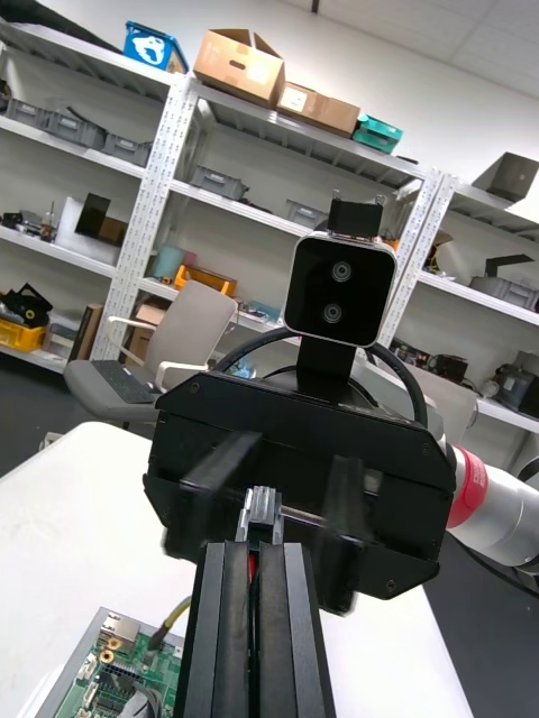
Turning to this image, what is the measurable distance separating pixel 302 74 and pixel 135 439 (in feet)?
8.130

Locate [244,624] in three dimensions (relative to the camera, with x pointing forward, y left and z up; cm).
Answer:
(8.2, 0.4, -5.0)

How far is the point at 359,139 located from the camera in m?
2.232

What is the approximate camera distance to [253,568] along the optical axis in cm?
10.0

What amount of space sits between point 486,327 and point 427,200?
0.968 meters

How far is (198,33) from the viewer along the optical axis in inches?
99.44

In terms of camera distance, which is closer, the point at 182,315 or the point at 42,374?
the point at 182,315

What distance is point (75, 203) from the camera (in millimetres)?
2515

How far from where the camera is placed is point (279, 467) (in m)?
0.177

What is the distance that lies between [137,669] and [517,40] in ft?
9.609

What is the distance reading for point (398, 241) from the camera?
93.39 inches

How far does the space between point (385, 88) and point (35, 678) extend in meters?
2.963

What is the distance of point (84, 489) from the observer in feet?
2.319

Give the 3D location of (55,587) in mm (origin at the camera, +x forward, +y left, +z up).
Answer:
(518, 249, -274)

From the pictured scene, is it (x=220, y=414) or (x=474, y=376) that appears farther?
(x=474, y=376)

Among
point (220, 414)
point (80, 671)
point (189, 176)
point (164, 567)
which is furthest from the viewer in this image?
point (189, 176)

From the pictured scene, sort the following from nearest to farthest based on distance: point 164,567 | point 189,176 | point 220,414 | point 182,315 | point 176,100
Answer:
point 220,414 < point 164,567 < point 182,315 < point 176,100 < point 189,176

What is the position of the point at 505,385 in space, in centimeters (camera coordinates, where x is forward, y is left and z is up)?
(261.6, -143.4, -16.7)

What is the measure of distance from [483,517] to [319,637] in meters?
0.288

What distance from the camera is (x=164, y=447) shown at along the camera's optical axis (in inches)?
7.25

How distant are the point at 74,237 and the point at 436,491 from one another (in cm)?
270.1

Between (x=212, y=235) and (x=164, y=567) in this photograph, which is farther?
(x=212, y=235)

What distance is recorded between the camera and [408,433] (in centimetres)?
16.5
